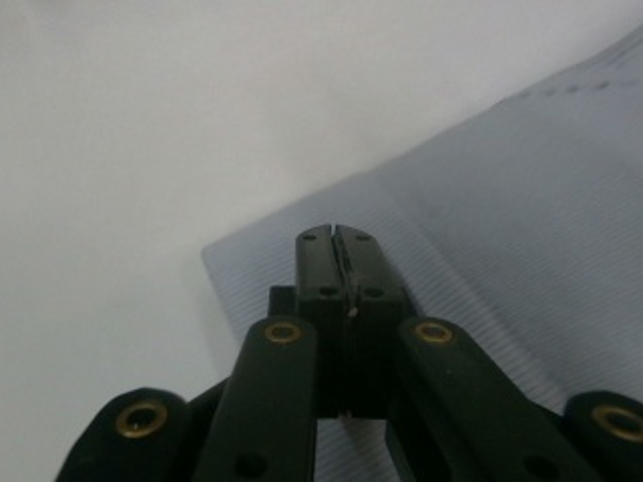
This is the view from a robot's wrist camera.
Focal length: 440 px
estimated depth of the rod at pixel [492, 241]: no rod visible
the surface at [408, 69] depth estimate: 7.2 inches
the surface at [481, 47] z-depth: 7.4 inches
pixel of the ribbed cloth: [565, 201]
